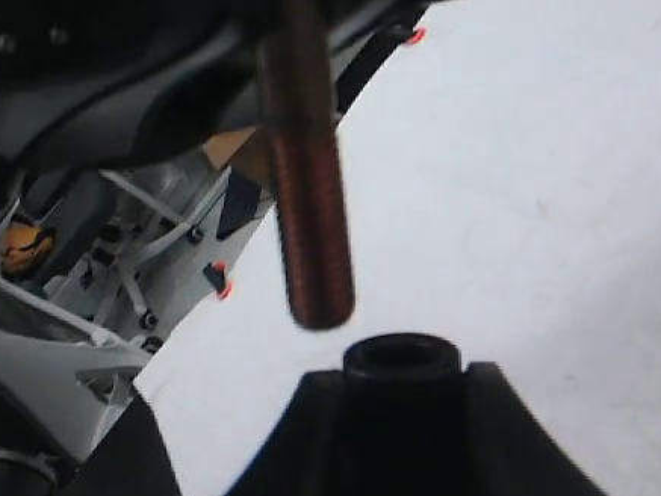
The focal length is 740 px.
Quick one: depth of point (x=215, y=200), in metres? 2.942 m or so.
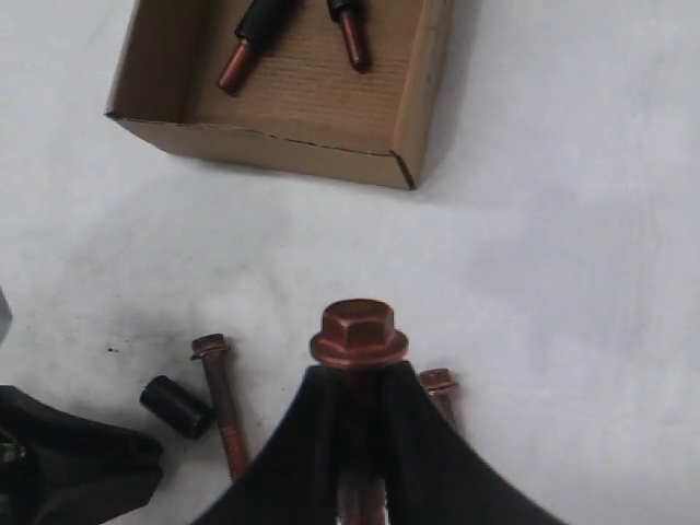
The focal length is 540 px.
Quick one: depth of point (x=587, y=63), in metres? 0.254 m or so.
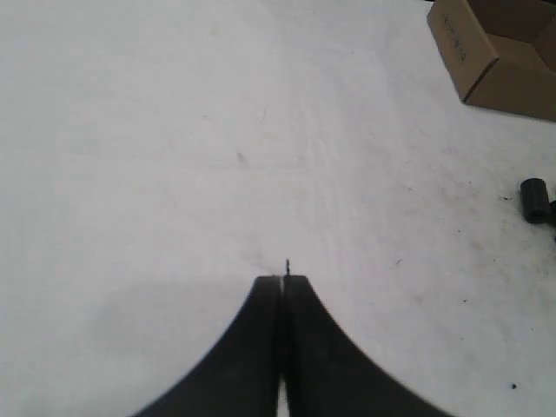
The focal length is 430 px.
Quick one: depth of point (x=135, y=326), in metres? 0.206 m or so.
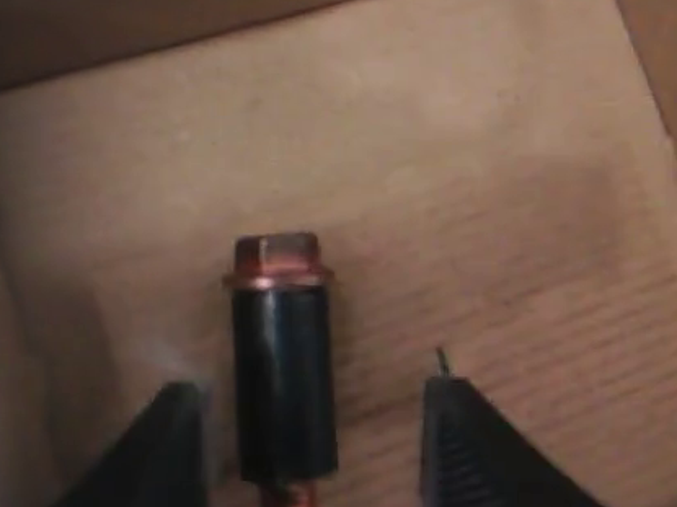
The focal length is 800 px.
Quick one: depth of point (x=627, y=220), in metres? 0.174 m or so.
